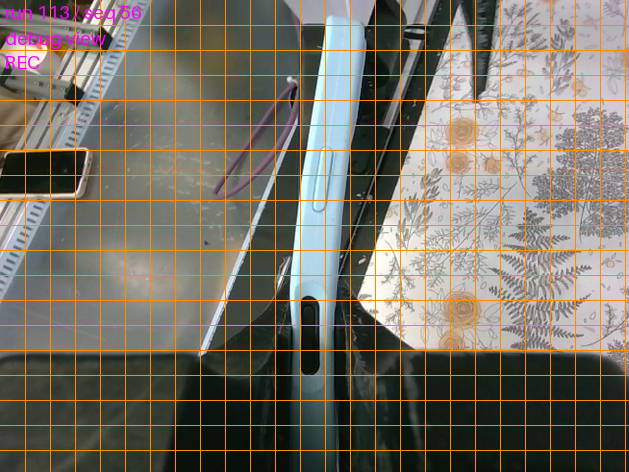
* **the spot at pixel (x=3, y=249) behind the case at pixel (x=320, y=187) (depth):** 48.5 centimeters
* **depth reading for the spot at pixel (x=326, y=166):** 10.3 centimeters
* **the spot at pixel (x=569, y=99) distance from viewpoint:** 45.1 centimeters
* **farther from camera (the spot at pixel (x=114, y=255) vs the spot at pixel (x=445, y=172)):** The spot at pixel (x=114, y=255)
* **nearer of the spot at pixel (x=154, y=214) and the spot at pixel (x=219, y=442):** The spot at pixel (x=219, y=442)
